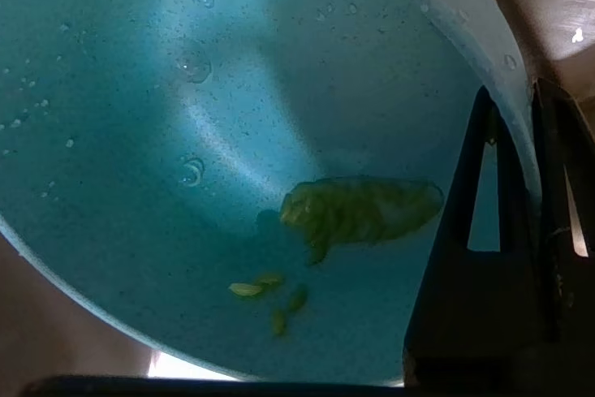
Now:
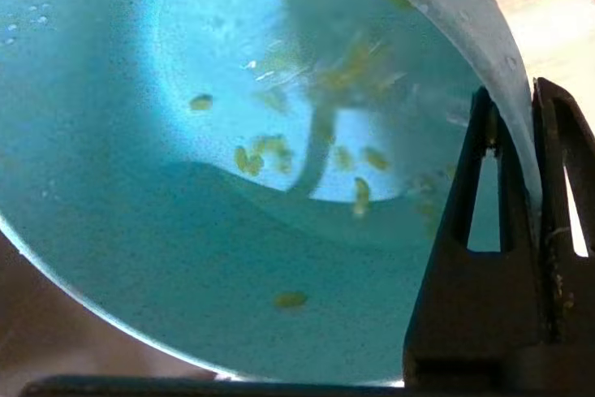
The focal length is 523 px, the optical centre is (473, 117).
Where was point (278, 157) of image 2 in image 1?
hidden
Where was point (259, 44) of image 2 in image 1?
hidden
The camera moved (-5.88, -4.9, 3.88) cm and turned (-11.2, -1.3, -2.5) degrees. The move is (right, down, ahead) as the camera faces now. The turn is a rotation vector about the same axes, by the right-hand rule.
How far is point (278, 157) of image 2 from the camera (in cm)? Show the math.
Same point in image 1: hidden, so can't triangulate
Depth ≈ 16.4 cm
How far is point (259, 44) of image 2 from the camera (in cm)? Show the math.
Same point in image 1: hidden, so can't triangulate
Depth ≈ 14.6 cm
